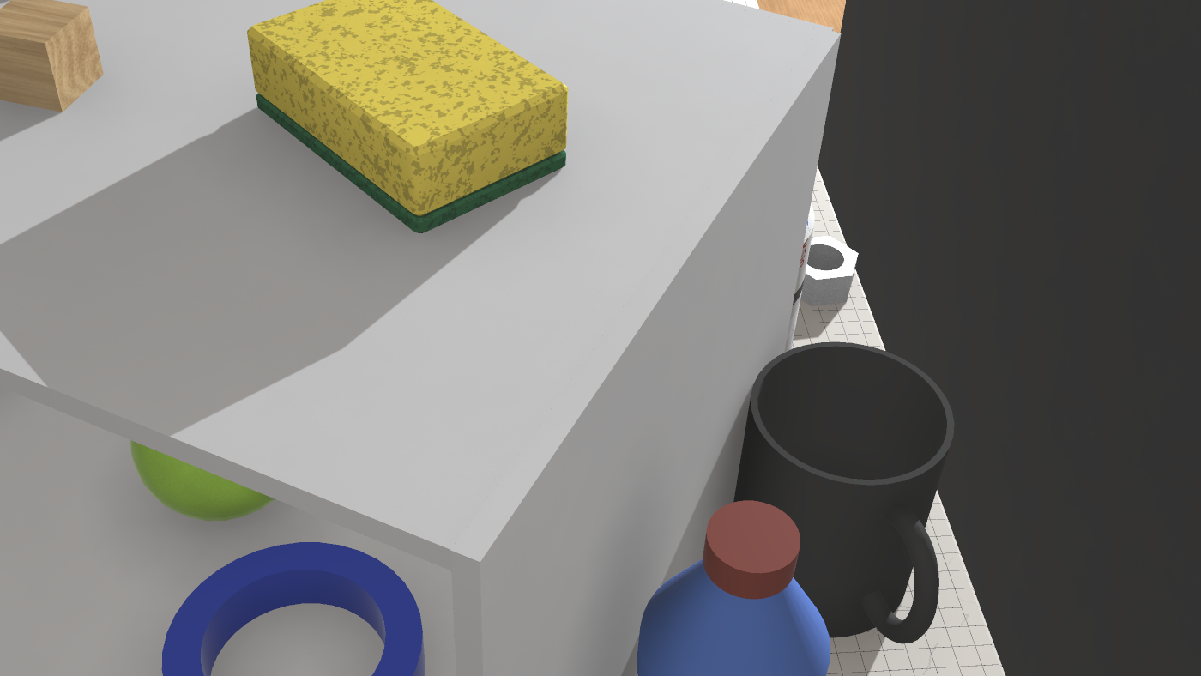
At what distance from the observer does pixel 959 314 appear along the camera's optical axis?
1.449 meters

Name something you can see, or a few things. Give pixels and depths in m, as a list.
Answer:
- mug (843,517): 0.569 m
- sponge (410,104): 0.427 m

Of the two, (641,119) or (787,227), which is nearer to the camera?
(641,119)

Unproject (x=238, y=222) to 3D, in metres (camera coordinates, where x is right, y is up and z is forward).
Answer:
(-0.114, 0.036, 0.430)

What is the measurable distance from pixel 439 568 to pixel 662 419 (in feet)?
0.692

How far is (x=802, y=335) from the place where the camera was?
0.780 meters

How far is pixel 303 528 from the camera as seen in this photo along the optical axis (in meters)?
0.648

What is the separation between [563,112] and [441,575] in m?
0.268

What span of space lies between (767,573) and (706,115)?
0.548 feet

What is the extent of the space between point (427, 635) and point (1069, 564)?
0.774m

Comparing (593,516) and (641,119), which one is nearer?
(593,516)

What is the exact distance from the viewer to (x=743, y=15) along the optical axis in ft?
1.790

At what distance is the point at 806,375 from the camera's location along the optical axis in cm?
62.7

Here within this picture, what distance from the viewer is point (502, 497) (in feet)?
1.144

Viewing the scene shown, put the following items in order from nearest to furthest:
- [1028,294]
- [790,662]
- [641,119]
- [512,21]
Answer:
[790,662] → [641,119] → [512,21] → [1028,294]

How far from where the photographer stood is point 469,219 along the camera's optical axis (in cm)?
43.7

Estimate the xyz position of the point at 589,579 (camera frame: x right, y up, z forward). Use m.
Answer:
(-0.003, -0.078, 0.439)

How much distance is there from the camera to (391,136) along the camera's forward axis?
41.5cm
